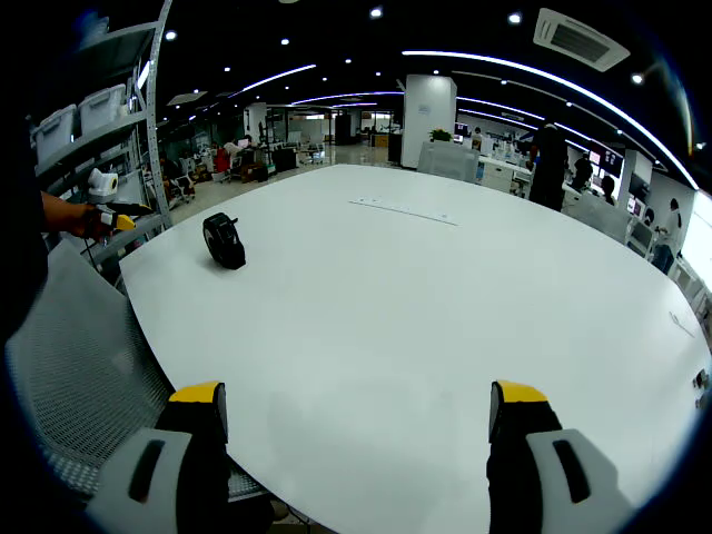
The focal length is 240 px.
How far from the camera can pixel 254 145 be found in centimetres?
406.5

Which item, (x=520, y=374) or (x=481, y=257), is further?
(x=481, y=257)

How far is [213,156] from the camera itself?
158.61 inches

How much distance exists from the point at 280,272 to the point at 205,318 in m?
0.140

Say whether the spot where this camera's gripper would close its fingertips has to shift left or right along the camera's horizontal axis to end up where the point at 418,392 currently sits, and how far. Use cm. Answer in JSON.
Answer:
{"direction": "right", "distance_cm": 5.2}

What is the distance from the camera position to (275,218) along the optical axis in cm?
54.4

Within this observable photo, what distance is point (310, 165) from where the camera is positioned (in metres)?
4.740

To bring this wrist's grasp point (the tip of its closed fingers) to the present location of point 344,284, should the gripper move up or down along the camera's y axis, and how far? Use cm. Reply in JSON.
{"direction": "up", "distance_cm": 4.9}

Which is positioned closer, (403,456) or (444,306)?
(403,456)

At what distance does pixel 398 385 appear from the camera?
20.5 cm

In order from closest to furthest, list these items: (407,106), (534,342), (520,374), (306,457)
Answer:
1. (306,457)
2. (520,374)
3. (534,342)
4. (407,106)

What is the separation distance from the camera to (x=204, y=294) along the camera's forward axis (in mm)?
309

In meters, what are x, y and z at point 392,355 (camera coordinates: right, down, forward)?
(0.035, 0.084, 0.236)

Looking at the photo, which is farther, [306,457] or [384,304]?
[384,304]

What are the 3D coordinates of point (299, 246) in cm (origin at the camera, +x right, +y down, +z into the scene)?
(-10.9, -5.3, 42.4)

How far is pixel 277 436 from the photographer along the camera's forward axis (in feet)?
0.519

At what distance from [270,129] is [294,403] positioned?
20.784 feet

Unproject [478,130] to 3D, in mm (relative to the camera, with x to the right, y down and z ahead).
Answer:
(3110, -3749, 4703)

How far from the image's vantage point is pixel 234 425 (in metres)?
0.160

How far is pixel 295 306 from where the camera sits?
0.965 feet

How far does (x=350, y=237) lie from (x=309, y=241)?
0.080 metres

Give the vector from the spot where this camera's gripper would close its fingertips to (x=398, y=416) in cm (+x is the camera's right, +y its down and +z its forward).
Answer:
(3.1, 6.3, 5.3)

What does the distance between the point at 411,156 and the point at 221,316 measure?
5.609 metres

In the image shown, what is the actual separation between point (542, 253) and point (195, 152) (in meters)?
6.676

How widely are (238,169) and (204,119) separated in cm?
268.5

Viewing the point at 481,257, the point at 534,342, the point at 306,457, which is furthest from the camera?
the point at 481,257

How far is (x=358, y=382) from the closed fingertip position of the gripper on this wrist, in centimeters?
9.3
